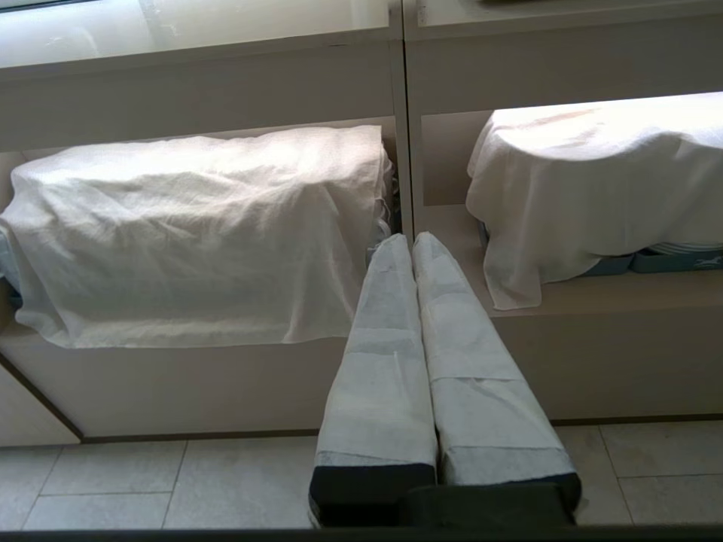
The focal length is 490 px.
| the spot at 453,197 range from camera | 110.9 cm |
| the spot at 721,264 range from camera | 86.9 cm |
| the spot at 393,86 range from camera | 58.3 cm |
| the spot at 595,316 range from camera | 85.8 cm |
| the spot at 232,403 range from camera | 107.4 cm |
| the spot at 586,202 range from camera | 79.8 cm |
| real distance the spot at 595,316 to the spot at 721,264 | 25.3 cm |
